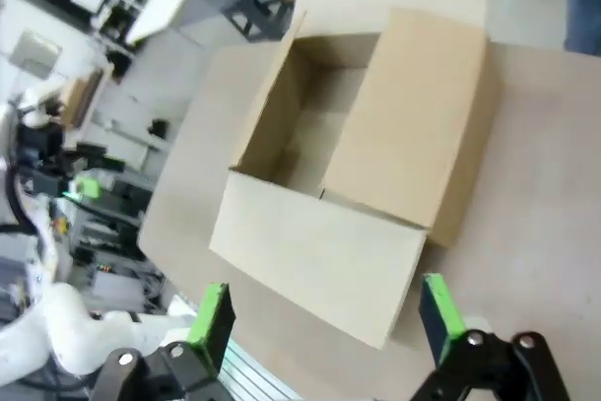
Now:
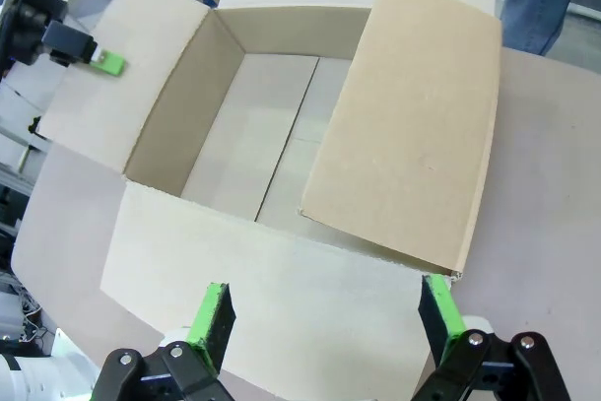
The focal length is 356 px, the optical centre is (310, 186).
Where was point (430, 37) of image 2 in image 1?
[421, 55]
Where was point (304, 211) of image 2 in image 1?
[326, 185]
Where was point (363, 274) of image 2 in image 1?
[372, 229]
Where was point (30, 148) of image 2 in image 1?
[149, 148]
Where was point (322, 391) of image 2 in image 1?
[342, 311]
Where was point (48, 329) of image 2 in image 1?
[167, 307]
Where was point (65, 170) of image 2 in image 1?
[184, 166]
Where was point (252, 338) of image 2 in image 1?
[303, 274]
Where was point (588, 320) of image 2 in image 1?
[578, 286]
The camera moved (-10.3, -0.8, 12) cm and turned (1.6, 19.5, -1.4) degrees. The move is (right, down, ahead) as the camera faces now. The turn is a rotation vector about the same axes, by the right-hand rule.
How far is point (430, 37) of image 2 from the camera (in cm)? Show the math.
Match in image 1: (421, 55)
Lens distortion: too large to triangulate
Depth by eye ≈ 27.0 cm
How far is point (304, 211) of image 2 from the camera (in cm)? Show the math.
Match in image 1: (326, 185)
Lens distortion: small
Corrected for the turn = (326, 185) rotated by (-1.6, -19.5, 1.4) degrees = (202, 194)
Disparity in x = 202 - 304 = -102 px
Pixels from centre = 202 - 310 = -108 px
Depth = (focal length × move right - pixels from centre × move ahead) / disparity = (356 × (-10.3) - (-108) × 12) / (-102) = (-3666.8 - (-1296)) / (-102) = -2370.8 / (-102) = 23.2 cm
